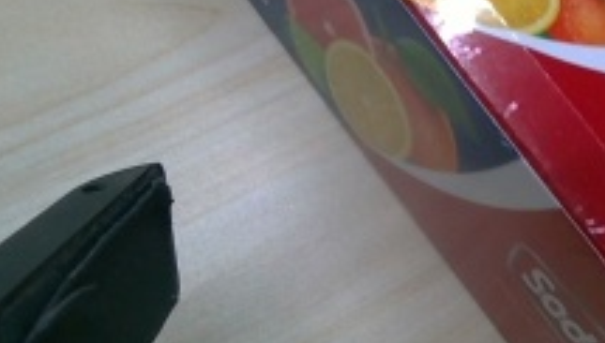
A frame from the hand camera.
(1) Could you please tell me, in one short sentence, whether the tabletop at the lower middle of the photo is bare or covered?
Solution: The tabletop there is bare.
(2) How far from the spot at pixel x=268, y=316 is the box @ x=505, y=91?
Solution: 72 mm
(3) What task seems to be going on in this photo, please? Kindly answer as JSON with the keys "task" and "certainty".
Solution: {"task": "possibly approaching a printed box on a table with a gripper, perhaps to grasp or move it", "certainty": "low"}
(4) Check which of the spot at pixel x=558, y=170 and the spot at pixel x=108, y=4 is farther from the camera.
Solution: The spot at pixel x=108, y=4
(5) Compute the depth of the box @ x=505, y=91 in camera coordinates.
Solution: 104 mm
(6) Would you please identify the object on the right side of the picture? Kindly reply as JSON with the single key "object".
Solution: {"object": "a box with red and dark printing and pictures of fruit"}
